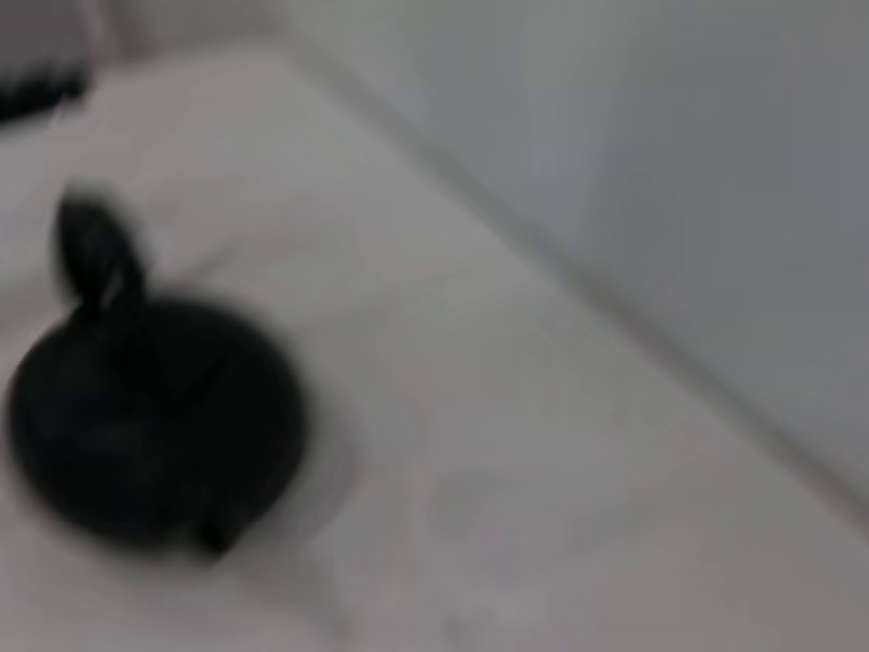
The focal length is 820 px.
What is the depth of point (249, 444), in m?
0.322
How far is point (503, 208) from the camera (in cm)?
50.0
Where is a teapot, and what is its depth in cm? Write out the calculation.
Pixel: (151, 423)
Endpoints: (48, 503), (207, 305)
Size in the image = √((207 − 48)² + (503 − 305)²) = 254 px
Real size ≈ 9.5 cm
Depth = focal length × real size ÷ size in the image = 820 × 9.5 ÷ 254 = 30.7 cm
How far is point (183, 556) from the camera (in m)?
0.335
